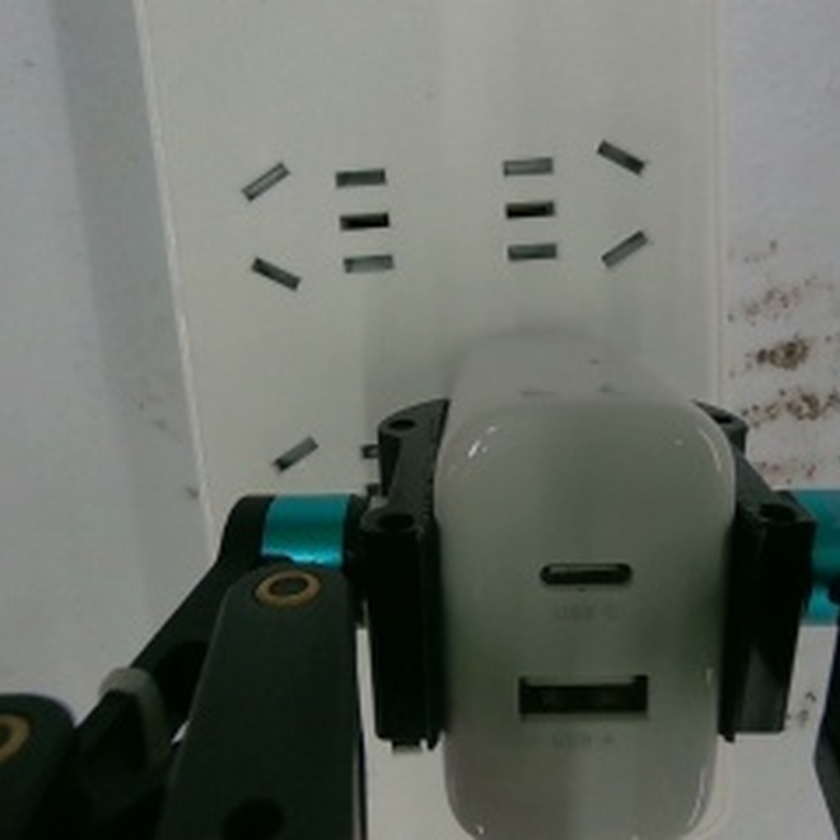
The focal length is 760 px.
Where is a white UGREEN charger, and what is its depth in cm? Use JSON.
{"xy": [586, 463], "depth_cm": 7.6}
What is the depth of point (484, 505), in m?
0.08
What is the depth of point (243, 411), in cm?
12.0
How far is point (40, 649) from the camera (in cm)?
15.5
